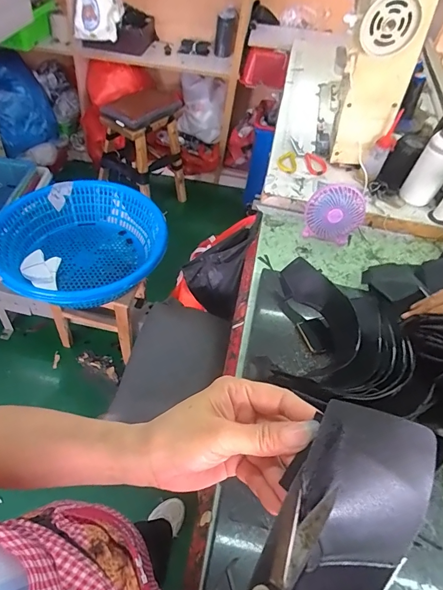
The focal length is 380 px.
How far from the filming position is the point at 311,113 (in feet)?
4.607

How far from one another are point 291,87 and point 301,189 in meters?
0.645

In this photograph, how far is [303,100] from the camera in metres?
1.469

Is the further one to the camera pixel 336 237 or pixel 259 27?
pixel 259 27

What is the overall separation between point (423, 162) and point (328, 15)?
1.437m

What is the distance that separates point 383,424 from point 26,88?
2393 millimetres

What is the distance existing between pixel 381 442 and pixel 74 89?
2.529 metres

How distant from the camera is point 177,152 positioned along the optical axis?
2.112 metres

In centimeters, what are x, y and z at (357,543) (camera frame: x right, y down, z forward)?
(8.3, 15.6, 23.5)

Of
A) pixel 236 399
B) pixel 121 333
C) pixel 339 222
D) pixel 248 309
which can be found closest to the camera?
pixel 236 399

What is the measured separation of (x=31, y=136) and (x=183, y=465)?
93.51 inches

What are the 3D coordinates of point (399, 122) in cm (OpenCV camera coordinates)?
(45.2, -43.8, 113.0)

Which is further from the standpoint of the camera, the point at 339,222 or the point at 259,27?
the point at 259,27

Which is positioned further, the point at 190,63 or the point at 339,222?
the point at 190,63

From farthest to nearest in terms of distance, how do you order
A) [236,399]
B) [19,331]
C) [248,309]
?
1. [19,331]
2. [248,309]
3. [236,399]

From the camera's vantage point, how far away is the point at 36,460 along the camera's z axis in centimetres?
28.4

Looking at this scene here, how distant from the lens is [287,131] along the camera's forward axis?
4.202 feet

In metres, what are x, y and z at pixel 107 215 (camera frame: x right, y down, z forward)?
(-0.423, -0.279, 1.378)

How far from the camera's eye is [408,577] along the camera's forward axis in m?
0.517

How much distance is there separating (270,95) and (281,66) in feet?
0.447

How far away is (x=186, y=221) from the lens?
240.9 cm

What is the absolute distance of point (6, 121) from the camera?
6.452ft

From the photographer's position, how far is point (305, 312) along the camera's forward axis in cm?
81.2
